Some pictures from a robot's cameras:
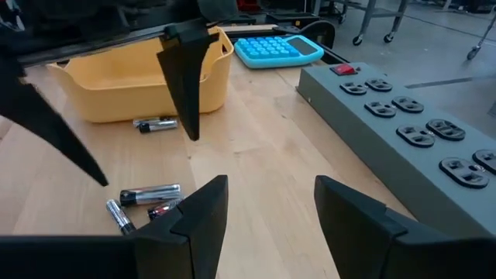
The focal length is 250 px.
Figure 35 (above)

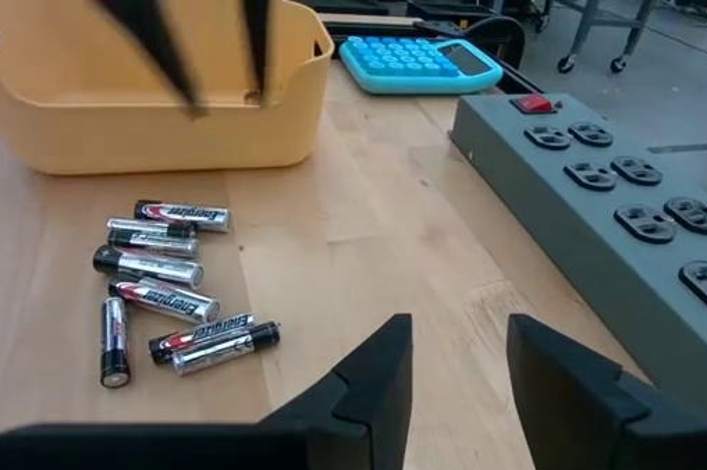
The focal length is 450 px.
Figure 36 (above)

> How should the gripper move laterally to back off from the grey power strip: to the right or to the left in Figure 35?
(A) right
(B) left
(B) left
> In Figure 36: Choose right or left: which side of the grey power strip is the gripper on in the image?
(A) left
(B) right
(A) left
